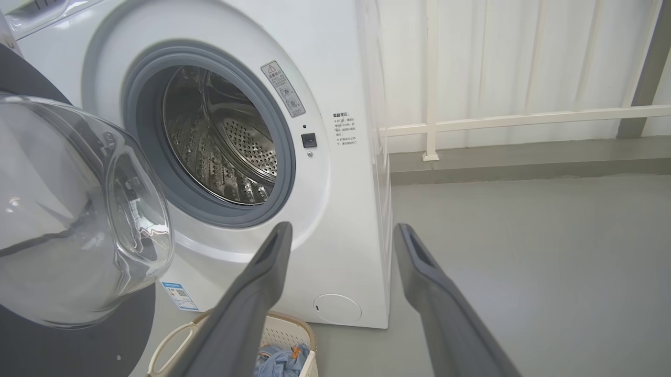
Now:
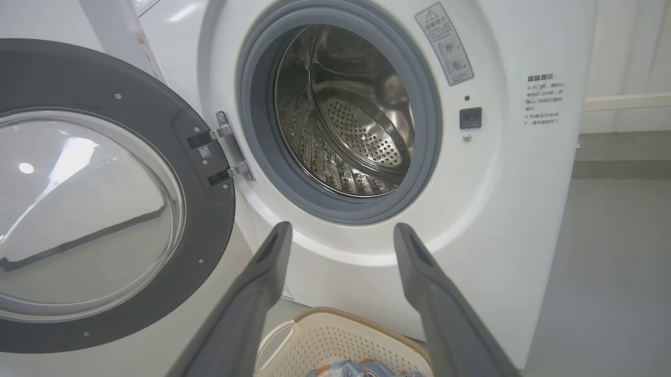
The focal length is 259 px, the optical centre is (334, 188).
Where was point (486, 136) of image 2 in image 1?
[321, 153]
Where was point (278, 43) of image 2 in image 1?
[161, 75]
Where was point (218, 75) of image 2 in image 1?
[103, 99]
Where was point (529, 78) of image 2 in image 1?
[334, 115]
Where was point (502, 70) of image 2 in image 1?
[319, 109]
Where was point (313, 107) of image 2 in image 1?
[210, 126]
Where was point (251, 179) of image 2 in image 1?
[145, 193]
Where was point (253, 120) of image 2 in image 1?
[141, 140]
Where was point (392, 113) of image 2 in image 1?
hidden
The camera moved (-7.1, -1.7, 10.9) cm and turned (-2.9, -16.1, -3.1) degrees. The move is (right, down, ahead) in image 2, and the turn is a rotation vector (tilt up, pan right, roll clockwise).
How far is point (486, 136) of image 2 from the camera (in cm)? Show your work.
Same point in image 1: (321, 153)
Lens distortion: small
With the camera's turn undone = (321, 153) rotated by (2.9, 16.1, 3.1) degrees = (397, 140)
Disparity in x = 397 - 486 = -89 px
Pixels from centre = 397 - 334 = 63 px
Depth = (focal length · move right - pixels from centre · move ahead) / disparity = (259 · (-7.1) - 63 · 10.9) / (-89) = (-1838.9 - 686.7) / (-89) = -2525.6 / (-89) = 28.4 cm
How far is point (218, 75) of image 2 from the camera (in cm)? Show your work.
Same point in image 1: (103, 99)
Lens distortion: too large to triangulate
Estimated depth ≈ 41.8 cm
